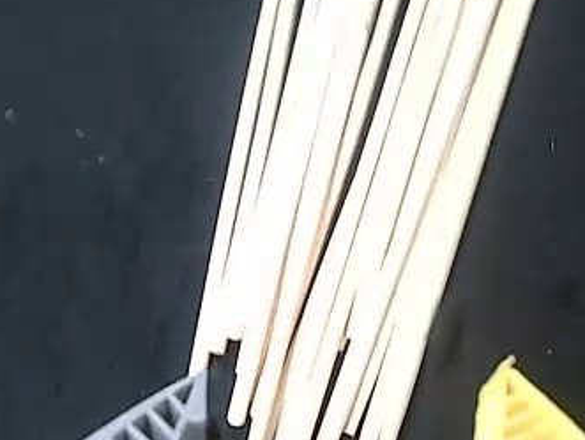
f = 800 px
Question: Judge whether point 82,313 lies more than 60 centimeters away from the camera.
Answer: no

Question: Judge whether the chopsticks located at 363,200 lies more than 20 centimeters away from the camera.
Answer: yes

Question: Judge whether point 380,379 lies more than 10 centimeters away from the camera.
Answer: yes

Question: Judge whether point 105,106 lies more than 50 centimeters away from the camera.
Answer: no

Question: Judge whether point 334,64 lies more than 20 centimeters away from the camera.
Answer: yes

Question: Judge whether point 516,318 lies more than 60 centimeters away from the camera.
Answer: no

